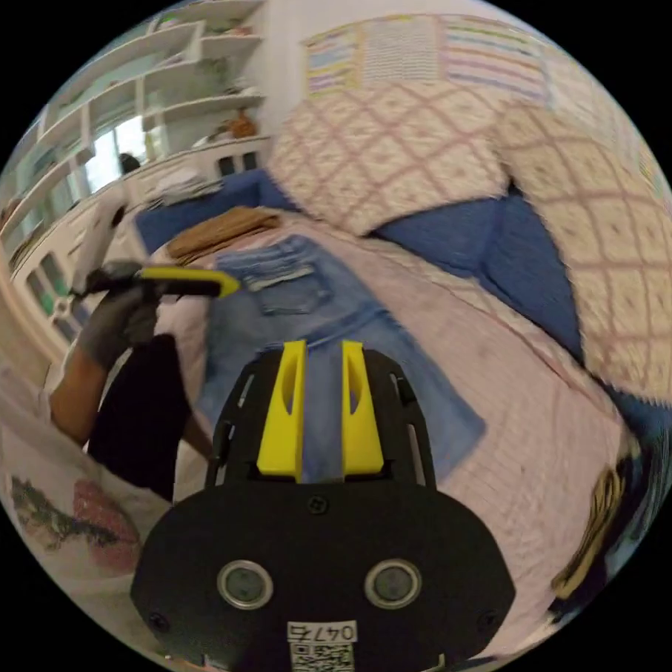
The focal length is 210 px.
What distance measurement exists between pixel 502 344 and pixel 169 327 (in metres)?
0.68

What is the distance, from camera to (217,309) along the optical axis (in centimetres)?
33.4

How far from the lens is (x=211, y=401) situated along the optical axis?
0.838 ft

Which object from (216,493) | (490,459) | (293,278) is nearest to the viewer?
(216,493)

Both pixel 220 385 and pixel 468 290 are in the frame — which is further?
pixel 468 290

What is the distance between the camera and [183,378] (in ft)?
0.98

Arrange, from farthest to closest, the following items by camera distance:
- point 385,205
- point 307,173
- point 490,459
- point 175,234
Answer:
point 175,234 > point 307,173 > point 385,205 > point 490,459

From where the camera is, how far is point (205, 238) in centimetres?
58.2

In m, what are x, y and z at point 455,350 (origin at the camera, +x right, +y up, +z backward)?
(0.199, -0.022, -0.314)

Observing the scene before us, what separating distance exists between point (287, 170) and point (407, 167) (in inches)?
19.30

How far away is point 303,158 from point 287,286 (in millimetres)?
589

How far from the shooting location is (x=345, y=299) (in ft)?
1.21

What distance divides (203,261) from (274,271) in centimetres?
30.2

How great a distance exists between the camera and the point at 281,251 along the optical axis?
0.47m

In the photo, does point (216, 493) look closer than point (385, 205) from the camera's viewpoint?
Yes

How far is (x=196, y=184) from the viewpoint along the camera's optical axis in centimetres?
65.4

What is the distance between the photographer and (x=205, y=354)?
0.29m

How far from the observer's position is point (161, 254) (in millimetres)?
621

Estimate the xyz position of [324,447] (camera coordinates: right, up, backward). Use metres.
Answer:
(-0.013, -0.127, -0.217)

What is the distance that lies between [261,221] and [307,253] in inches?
13.23

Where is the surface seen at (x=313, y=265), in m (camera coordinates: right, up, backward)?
(-0.048, 0.151, -0.434)

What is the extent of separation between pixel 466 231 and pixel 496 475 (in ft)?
1.63

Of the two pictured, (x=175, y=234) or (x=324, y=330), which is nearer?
(x=324, y=330)
